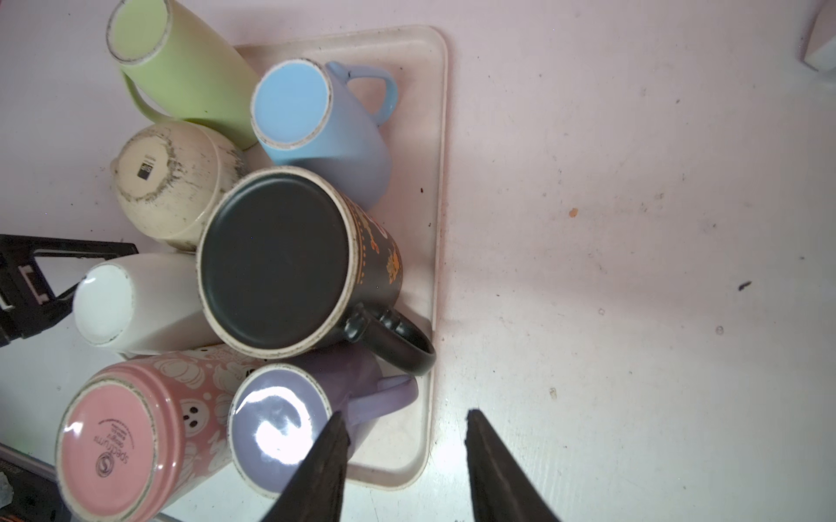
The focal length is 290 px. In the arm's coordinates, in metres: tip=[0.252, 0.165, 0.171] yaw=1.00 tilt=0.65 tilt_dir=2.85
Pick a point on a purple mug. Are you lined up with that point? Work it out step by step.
Purple mug: pixel (288, 397)
Spot straight below the gripper: (429, 367)
Error right in the image ≈ -0.084 m
Error up in the image ≈ -0.015 m
Image right, in the arm's axes = (cos(yaw), sin(yaw)) = (cos(1.00), sin(1.00)) = (0.540, 0.841)
Image up, in the arm's axes = (-sin(yaw), cos(yaw)) = (-0.841, 0.540)
Move = error right × image right + error up × image up = -0.084 × (0.540, 0.841) + (-0.015) × (-0.841, 0.540) = (-0.033, -0.079) m
Goal = tip + move = (0.252, 0.165) + (-0.033, -0.079) = (0.219, 0.086) m
Length of the move = √((-0.033)² + (-0.079)²) = 0.086 m
Lined up (within 0.02 m)? 0.086 ≥ 0.02, so no
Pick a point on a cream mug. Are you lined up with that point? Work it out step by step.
Cream mug: pixel (178, 165)
Spot straight below the gripper: (429, 367)
Error right in the image ≈ -0.178 m
Error up in the image ≈ 0.133 m
Image right, in the arm's axes = (cos(yaw), sin(yaw)) = (cos(1.00), sin(1.00)) = (0.540, 0.841)
Image up, in the arm's axes = (-sin(yaw), cos(yaw)) = (-0.841, 0.540)
Move = error right × image right + error up × image up = -0.178 × (0.540, 0.841) + 0.133 × (-0.841, 0.540) = (-0.208, -0.078) m
Goal = tip + move = (0.252, 0.165) + (-0.208, -0.078) = (0.044, 0.087) m
Length of the move = √((-0.208)² + (-0.078)²) = 0.222 m
Lined up (within 0.02 m)? 0.222 ≥ 0.02, so no
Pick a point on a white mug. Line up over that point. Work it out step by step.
White mug: pixel (137, 310)
Spot straight below the gripper: (429, 367)
Error right in the image ≈ -0.186 m
Error up in the image ≈ 0.035 m
Image right, in the arm's axes = (cos(yaw), sin(yaw)) = (cos(1.00), sin(1.00)) = (0.540, 0.841)
Image up, in the arm's axes = (-sin(yaw), cos(yaw)) = (-0.841, 0.540)
Move = error right × image right + error up × image up = -0.186 × (0.540, 0.841) + 0.035 × (-0.841, 0.540) = (-0.130, -0.138) m
Goal = tip + move = (0.252, 0.165) + (-0.130, -0.138) = (0.122, 0.027) m
Length of the move = √((-0.130)² + (-0.138)²) = 0.190 m
Lined up already (within 0.02 m)? 0.190 ≥ 0.02, so no
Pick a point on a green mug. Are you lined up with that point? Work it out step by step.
Green mug: pixel (175, 58)
Spot straight below the gripper: (429, 367)
Error right in the image ≈ -0.179 m
Error up in the image ≈ 0.207 m
Image right, in the arm's axes = (cos(yaw), sin(yaw)) = (cos(1.00), sin(1.00)) = (0.540, 0.841)
Image up, in the arm's axes = (-sin(yaw), cos(yaw)) = (-0.841, 0.540)
Move = error right × image right + error up × image up = -0.179 × (0.540, 0.841) + 0.207 × (-0.841, 0.540) = (-0.271, -0.039) m
Goal = tip + move = (0.252, 0.165) + (-0.271, -0.039) = (-0.019, 0.126) m
Length of the move = √((-0.271)² + (-0.039)²) = 0.274 m
Lined up (within 0.02 m)? 0.274 ≥ 0.02, so no
